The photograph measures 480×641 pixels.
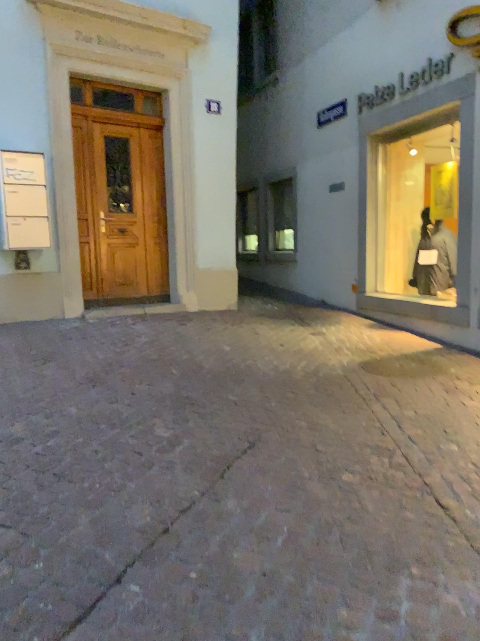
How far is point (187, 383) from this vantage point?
380cm

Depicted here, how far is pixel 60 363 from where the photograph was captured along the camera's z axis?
4000 millimetres

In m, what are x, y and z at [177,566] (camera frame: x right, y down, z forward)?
(-0.22, 0.89, 1.88)

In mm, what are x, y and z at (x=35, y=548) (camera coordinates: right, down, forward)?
(-742, 853, 1929)

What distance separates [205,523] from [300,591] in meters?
0.50

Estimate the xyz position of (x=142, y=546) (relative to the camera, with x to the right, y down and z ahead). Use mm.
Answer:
(-359, 864, 1976)

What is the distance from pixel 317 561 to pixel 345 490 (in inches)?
22.1

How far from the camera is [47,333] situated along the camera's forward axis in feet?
16.0

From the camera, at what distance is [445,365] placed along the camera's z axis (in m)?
4.47

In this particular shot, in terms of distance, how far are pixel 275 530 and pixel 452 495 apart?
3.03 ft

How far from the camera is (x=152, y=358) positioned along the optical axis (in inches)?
169

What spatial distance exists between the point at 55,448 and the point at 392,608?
175cm

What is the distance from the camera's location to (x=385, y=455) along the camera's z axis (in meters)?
2.86

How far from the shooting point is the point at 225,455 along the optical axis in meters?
2.75

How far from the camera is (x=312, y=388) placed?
3879 millimetres

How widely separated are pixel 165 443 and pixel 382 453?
1.18 meters

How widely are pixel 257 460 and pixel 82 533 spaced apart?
38.6 inches

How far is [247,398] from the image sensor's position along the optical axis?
11.8ft
